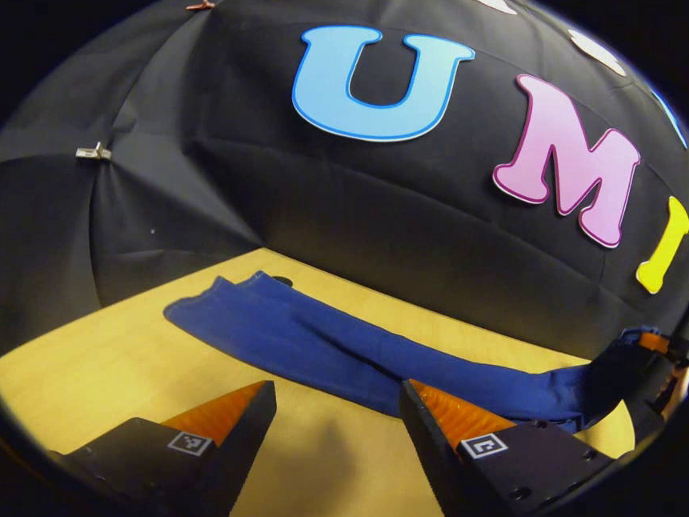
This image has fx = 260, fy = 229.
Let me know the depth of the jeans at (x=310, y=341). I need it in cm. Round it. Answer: Looks like 38cm.
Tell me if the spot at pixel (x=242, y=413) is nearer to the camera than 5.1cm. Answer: nope
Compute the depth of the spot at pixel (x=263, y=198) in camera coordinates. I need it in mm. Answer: It's about 562mm away.
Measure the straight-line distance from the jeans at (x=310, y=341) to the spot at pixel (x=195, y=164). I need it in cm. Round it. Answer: It's about 56cm.
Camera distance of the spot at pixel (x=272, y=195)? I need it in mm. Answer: Depth: 549mm.
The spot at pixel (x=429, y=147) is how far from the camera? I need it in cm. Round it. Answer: Roughly 39cm from the viewpoint.
